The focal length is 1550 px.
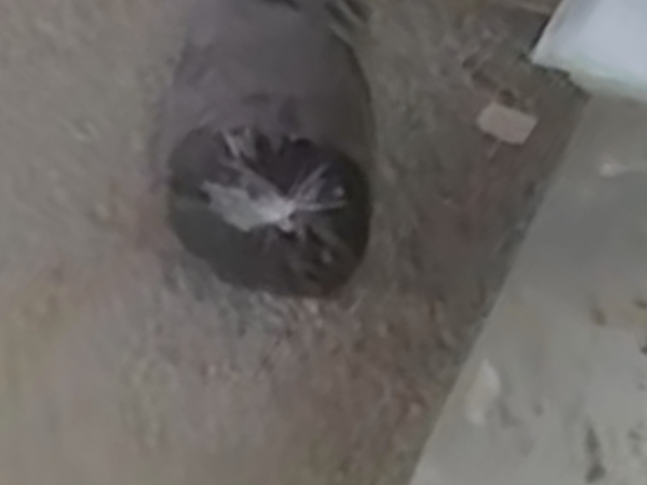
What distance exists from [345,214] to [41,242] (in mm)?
345

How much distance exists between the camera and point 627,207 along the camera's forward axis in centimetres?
75.2

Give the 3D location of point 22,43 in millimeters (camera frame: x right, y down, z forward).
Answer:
(-365, -241, 1874)

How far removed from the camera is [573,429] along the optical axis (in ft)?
2.159

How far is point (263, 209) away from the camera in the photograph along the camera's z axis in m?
1.481

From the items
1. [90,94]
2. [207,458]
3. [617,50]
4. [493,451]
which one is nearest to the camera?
[493,451]

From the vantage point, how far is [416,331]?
1.573 meters

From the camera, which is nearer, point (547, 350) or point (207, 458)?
point (547, 350)

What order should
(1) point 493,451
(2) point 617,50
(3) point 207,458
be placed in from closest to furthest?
(1) point 493,451 → (2) point 617,50 → (3) point 207,458

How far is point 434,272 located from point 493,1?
0.384 metres

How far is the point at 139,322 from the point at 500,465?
3.120 feet

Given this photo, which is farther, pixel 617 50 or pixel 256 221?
pixel 256 221

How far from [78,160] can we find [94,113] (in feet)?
0.222

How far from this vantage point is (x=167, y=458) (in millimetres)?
1482

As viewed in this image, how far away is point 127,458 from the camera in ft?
4.870

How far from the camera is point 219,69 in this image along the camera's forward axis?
62.36 inches

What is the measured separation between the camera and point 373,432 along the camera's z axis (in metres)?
1.488

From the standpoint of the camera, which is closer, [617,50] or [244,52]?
[617,50]

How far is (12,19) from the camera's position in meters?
1.920

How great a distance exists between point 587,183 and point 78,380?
0.868 meters

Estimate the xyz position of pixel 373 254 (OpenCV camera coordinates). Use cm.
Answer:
(5.4, 1.2, 165.3)

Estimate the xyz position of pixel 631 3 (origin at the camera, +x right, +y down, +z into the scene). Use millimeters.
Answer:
(171, -132, 849)

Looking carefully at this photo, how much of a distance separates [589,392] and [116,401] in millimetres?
911
